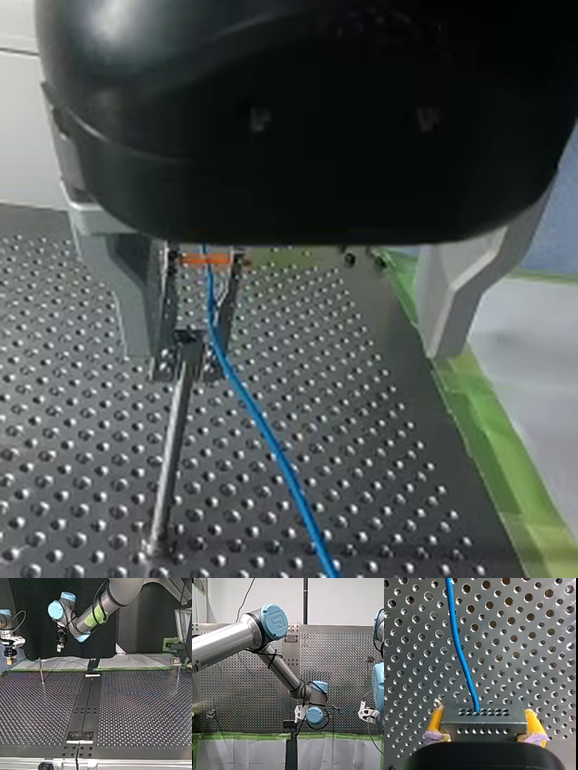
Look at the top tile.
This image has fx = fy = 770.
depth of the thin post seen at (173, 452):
350 mm
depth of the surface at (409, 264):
751 mm
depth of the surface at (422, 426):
519 mm
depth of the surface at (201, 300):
608 mm
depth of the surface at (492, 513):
459 mm
